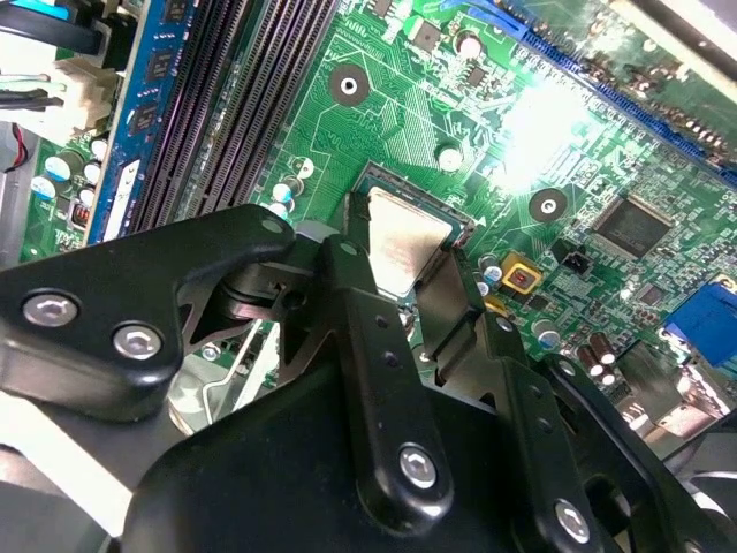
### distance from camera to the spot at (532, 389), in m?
0.097 metres

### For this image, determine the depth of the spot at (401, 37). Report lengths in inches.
5.1 inches

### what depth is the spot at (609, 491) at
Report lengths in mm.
98 millimetres

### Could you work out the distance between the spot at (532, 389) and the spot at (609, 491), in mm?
28 millimetres

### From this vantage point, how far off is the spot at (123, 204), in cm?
13.8 centimetres

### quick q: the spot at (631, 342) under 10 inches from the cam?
yes

